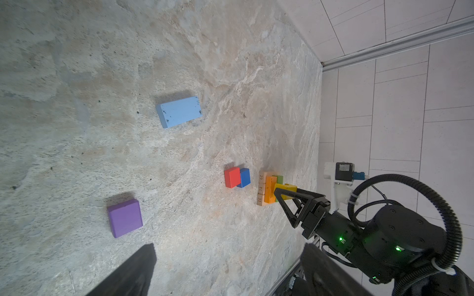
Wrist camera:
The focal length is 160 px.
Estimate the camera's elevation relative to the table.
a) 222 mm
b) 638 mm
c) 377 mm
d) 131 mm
a
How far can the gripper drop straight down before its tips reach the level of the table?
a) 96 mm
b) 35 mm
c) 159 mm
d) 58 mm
c
